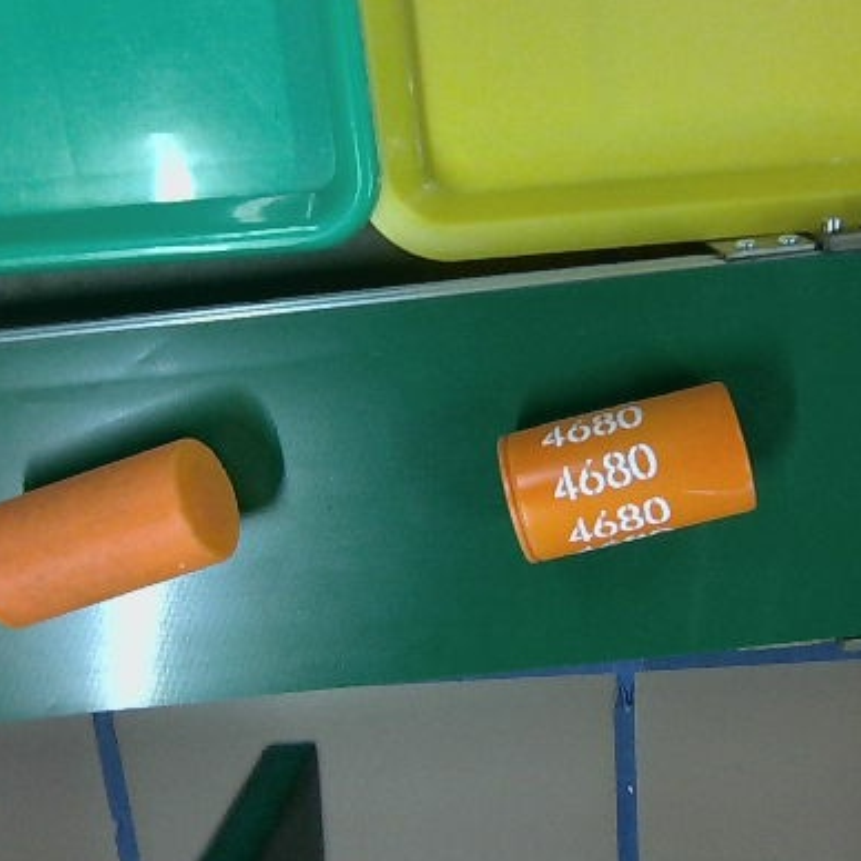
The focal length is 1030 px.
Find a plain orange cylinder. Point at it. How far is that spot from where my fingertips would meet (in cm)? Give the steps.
Where the fingertips would meet: pixel (628, 767), depth ≈ 16.0 cm
Plain orange cylinder: pixel (143, 520), depth ≈ 35.2 cm
Ahead = object depth - fingertip depth = 35.2 - 16.0 = 19.2 cm
Right of the fingertips ≈ -15.3 cm
Down from the fingertips ≈ -1.2 cm
Total distance = sqrt(ahead^2 + right^2 + down^2) = sqrt(19.2^2 + (-15.3)^2 + (-1.2)^2) = 24.6 cm
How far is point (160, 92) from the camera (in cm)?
40.3
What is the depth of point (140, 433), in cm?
37.6
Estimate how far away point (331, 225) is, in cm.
39.1
